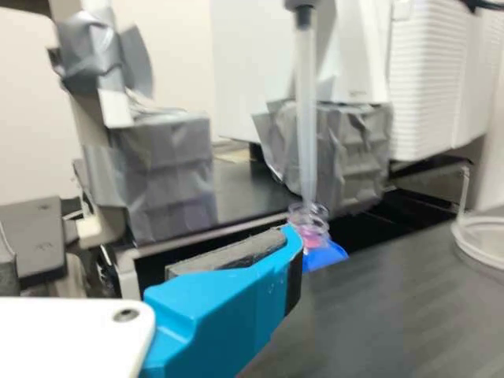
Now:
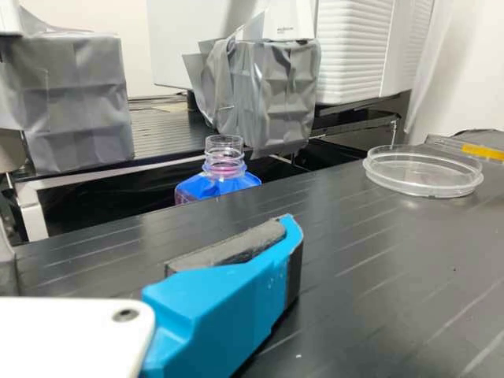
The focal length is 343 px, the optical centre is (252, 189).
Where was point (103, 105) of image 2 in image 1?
[193, 178]
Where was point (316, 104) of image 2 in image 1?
[389, 160]
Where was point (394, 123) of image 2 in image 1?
[465, 169]
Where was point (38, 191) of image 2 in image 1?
[135, 260]
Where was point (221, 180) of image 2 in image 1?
[307, 252]
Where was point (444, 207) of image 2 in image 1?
out of view
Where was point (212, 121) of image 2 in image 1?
[280, 177]
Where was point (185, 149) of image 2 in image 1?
[259, 207]
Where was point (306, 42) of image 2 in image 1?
[380, 105]
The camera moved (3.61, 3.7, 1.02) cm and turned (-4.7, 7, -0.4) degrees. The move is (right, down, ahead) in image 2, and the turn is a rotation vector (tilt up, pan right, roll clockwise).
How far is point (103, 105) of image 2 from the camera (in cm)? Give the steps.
Same point in image 1: (193, 178)
Lens distortion: small
With the camera's turn undone = (193, 178) rotated by (4.7, -7, 0.4) degrees = (148, 148)
Disparity in x = 148 - 103 = 45 px
Pixels from centre = 148 - 252 = -104 px
Depth = (focal length · move right - pixels from centre · move ahead) / disparity = (343 · 3.61 - (-104) · 1.02) / 45 = (1238.23 - (-106.08)) / 45 = 1344.31 / 45 = 29.9 cm
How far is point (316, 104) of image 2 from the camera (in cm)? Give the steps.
Same point in image 1: (389, 160)
Lens distortion: small
With the camera's turn undone = (389, 160) rotated by (4.7, -7, 0.4) degrees = (344, 134)
Disparity in y = 134 - 104 = 30 px
Pixels from centre = 134 - 189 = -55 px
Depth = (focal length · move down - pixels from centre · move ahead) / disparity = (343 · 3.7 - (-55) · 1.02) / 30 = (1269.1 - (-56.1)) / 30 = 1325.2 / 30 = 44.2 cm
